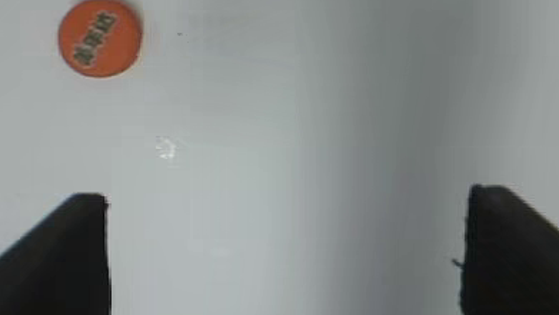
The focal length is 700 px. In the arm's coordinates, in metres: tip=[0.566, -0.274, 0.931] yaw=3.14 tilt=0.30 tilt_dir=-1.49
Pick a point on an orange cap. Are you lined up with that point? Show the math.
Orange cap: pixel (102, 30)
Spot straight below the gripper: (293, 114)
Error right in the image ≈ -0.067 m
Error up in the image ≈ 0.032 m
Image right, in the arm's axes = (cos(yaw), sin(yaw)) = (cos(3.14), sin(3.14)) = (-1.000, 0.002)
Image up, in the arm's axes = (-sin(yaw), cos(yaw)) = (-0.002, -1.000)
Move = error right × image right + error up × image up = -0.067 × (-1.000, 0.002) + 0.032 × (-0.002, -1.000) = (0.067, -0.032) m
Target = tip + move = (0.566, -0.274) + (0.067, -0.032) = (0.633, -0.306) m
Length of the move = √(0.067² + (-0.032)²) = 0.074 m
Lined up (within 0.02 m)? 0.074 ≥ 0.02, so no
